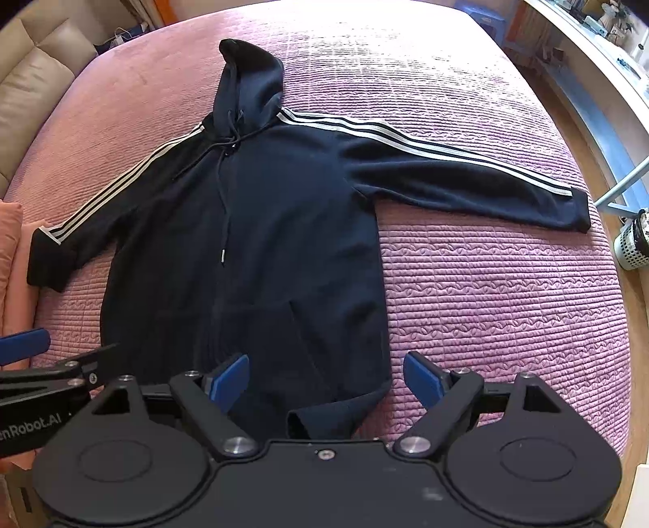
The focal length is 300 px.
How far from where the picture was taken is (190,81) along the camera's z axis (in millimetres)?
640

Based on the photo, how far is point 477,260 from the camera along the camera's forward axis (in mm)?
430

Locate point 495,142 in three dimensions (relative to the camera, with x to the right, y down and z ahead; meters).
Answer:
(0.347, -0.304, 0.512)

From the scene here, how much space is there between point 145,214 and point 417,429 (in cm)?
57.7

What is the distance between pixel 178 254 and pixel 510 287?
1.767 feet

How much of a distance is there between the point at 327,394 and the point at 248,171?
1.280 feet

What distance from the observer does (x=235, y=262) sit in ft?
1.460

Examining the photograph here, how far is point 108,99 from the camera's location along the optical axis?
0.670 meters

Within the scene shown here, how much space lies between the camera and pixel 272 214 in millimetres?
464

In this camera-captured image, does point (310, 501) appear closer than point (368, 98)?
Yes

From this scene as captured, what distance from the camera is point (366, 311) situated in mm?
408

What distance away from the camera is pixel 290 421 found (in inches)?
13.25

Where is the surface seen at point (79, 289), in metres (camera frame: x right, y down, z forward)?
(-0.509, 0.004, 0.461)

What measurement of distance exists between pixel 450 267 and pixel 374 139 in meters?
0.263

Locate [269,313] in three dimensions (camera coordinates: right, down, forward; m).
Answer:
(-0.083, 0.036, 0.416)

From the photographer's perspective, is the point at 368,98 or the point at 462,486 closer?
the point at 462,486

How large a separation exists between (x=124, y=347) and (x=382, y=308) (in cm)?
41.5

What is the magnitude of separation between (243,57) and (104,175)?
0.438 meters

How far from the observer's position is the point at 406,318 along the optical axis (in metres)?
0.410

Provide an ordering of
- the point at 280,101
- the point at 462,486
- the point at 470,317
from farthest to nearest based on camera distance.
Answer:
the point at 280,101
the point at 470,317
the point at 462,486

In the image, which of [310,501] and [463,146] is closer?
[310,501]

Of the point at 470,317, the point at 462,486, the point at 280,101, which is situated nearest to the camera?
the point at 462,486

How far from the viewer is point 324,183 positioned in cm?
47.5
